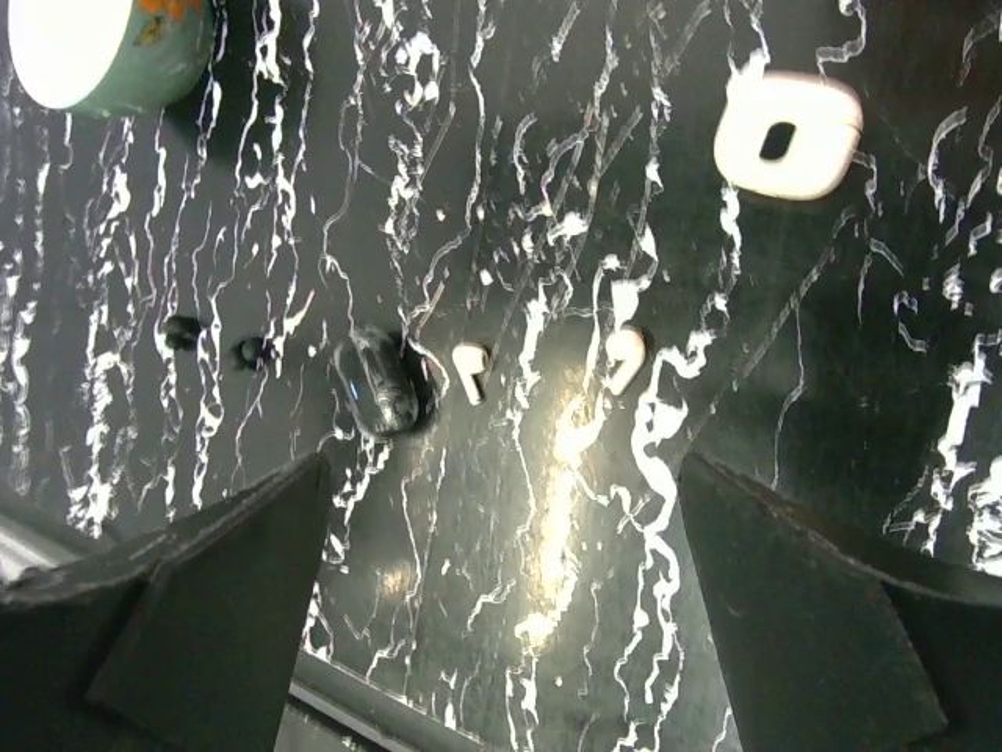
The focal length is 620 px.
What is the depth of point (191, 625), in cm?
8.5
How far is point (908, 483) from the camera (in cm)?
24.7
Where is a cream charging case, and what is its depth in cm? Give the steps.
Location: (788, 138)
Endpoints: (722, 117), (854, 150)
Size in the image = √((854 - 722)² + (150 - 117)²) = 136 px
Physical size ≈ 5.5 cm
Distance from the camera = focal length × physical size / size in the image = 620 × 5.5 / 136 = 25.1 cm
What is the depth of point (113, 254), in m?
0.506
